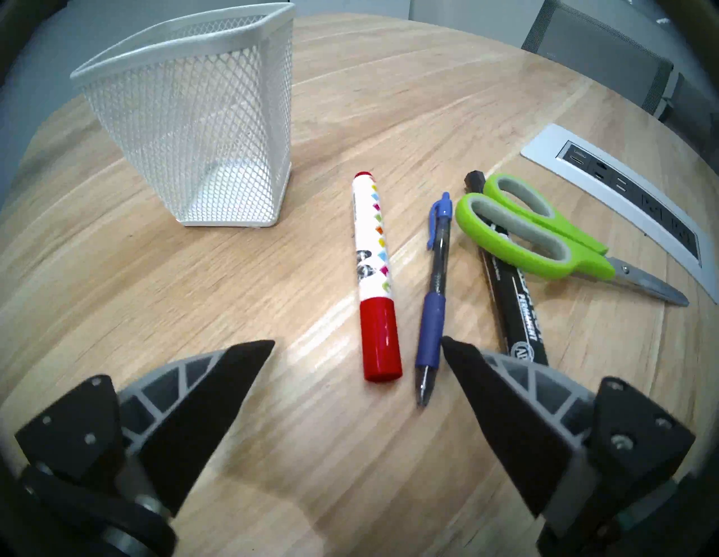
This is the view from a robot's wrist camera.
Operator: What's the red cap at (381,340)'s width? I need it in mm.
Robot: 16
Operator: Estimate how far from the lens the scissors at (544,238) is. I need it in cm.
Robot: 14.5
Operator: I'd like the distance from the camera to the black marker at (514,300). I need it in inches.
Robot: 5.1
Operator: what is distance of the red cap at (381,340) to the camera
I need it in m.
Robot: 0.118
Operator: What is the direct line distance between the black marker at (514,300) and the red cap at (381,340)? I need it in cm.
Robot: 7.1
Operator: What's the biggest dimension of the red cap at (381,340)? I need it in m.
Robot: 0.037
